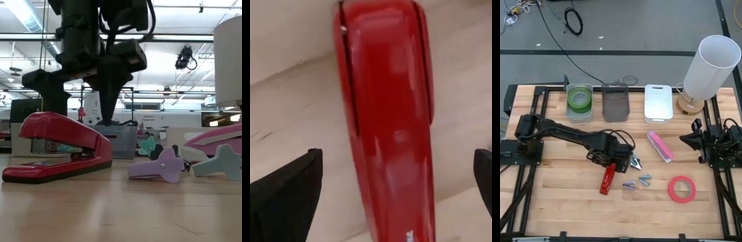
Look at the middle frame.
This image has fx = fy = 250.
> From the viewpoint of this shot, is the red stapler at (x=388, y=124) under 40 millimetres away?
No.
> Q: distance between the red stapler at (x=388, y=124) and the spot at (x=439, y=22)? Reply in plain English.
Somewhere around 74 millimetres.
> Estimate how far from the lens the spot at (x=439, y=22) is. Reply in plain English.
Somewhere near 139 millimetres.
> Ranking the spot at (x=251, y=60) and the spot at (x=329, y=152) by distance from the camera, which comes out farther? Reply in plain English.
The spot at (x=329, y=152) is farther.
